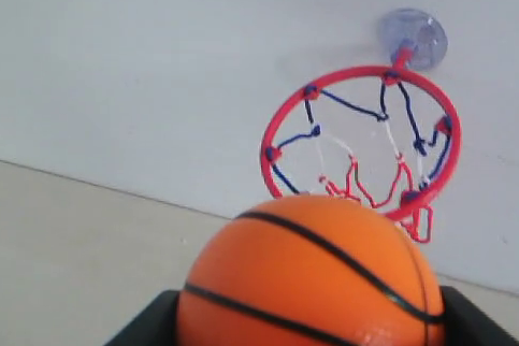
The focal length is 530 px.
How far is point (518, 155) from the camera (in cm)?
31.7
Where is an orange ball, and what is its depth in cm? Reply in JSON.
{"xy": [312, 329], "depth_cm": 8.9}
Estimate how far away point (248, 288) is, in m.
0.094
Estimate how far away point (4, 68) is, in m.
0.508
